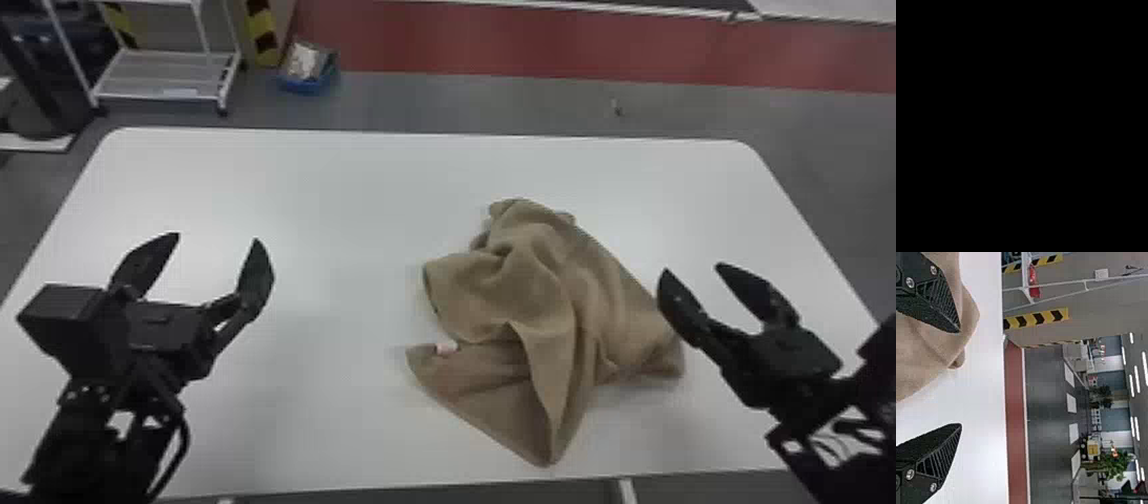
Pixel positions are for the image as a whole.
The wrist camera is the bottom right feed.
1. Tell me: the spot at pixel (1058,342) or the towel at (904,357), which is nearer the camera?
The towel at (904,357).
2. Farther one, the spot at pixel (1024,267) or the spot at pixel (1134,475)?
My answer is the spot at pixel (1134,475).
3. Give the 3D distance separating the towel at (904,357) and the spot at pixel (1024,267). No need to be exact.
I'd say 205 cm.
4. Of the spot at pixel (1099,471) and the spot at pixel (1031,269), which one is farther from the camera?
The spot at pixel (1099,471) is the more distant one.
